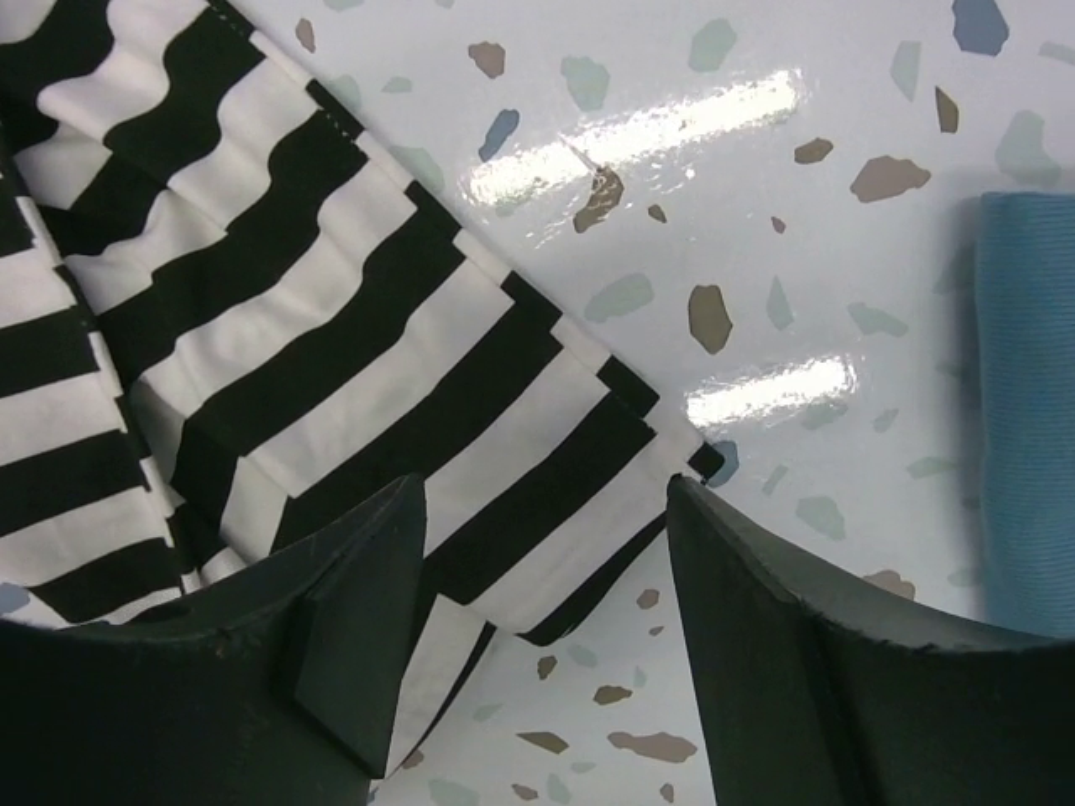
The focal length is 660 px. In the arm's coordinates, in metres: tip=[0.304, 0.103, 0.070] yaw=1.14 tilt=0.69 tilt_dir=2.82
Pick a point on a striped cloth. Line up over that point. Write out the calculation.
Striped cloth: at (237, 289)
Going straight down, the gripper lands at: (562, 435)
Error right in the image ~ -0.098 m
Error up in the image ~ 0.044 m
Image right, in the arm's axes = (cos(yaw), sin(yaw)) = (cos(1.14), sin(1.14)) = (0.418, 0.909)
Image up, in the arm's axes = (-sin(yaw), cos(yaw)) = (-0.909, 0.418)
Move = error right * image right + error up * image up = -0.098 * (0.418, 0.909) + 0.044 * (-0.909, 0.418) = (-0.081, -0.071) m
New position = tip + move = (0.304, 0.103) + (-0.081, -0.071) = (0.223, 0.032) m
Distance to move = sqrt((-0.081)**2 + (-0.071)**2) = 0.108 m
Lined up before moving (within 0.02 m)? 0.108 >= 0.02, so no
